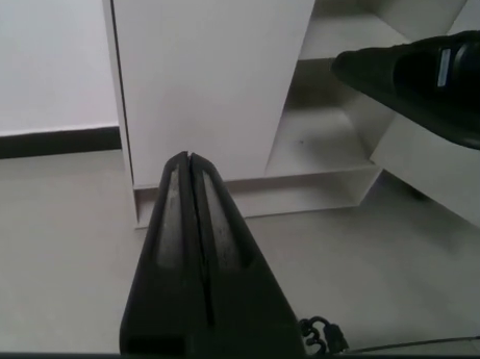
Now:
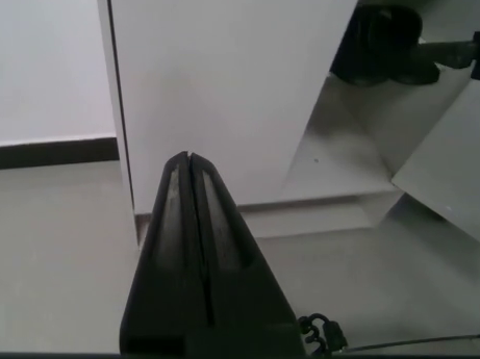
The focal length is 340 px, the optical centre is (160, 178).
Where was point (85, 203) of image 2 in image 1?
[88, 187]
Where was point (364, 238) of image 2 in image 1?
[348, 216]
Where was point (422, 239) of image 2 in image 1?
[401, 216]
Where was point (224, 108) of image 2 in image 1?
[212, 85]
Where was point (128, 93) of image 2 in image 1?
[128, 70]
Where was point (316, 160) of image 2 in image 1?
[300, 142]
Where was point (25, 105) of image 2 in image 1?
[33, 96]
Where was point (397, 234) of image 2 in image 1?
[378, 212]
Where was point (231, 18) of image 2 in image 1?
[215, 3]
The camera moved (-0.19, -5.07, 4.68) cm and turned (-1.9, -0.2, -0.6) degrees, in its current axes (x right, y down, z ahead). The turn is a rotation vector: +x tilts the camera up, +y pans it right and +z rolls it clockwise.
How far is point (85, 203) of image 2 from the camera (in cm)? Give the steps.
In image 1: (88, 187)
Lens distortion: small
Corrected for the turn = (88, 187) rotated by (1.9, 0.2, 0.6) degrees = (89, 175)
Parallax in y = 175 - 203 = -28 px
Pixels from centre = 175 - 178 = -3 px
Depth = (focal length · move down - pixels from centre · move ahead) / parallax = (340 · (-5.07) - (-3) · 4.68) / (-28) = (-1723.8 - (-14.04)) / (-28) = -1709.76 / (-28) = 61.1 cm
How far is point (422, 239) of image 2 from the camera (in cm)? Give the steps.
In image 1: (401, 216)
Lens distortion: small
Corrected for the turn = (401, 216) rotated by (1.9, 0.2, 0.6) degrees = (402, 207)
Parallax in y = 207 - 239 = -32 px
Pixels from centre = 207 - 178 = 29 px
Depth = (focal length · move down - pixels from centre · move ahead) / parallax = (340 · (-5.07) - 29 · 4.68) / (-32) = (-1723.8 - 135.72) / (-32) = -1859.52 / (-32) = 58.1 cm
